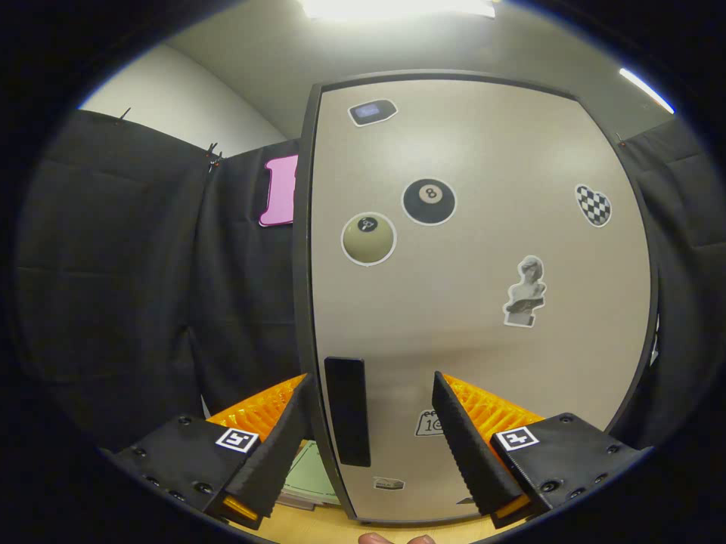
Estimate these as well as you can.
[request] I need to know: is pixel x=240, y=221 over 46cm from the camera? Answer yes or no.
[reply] yes
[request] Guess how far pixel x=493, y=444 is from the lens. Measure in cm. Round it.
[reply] about 6cm
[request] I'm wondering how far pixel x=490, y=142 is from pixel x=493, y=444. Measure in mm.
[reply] about 256mm
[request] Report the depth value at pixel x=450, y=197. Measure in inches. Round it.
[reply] about 7in
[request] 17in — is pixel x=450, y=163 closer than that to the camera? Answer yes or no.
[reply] yes
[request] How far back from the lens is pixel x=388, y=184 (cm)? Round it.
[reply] about 19cm
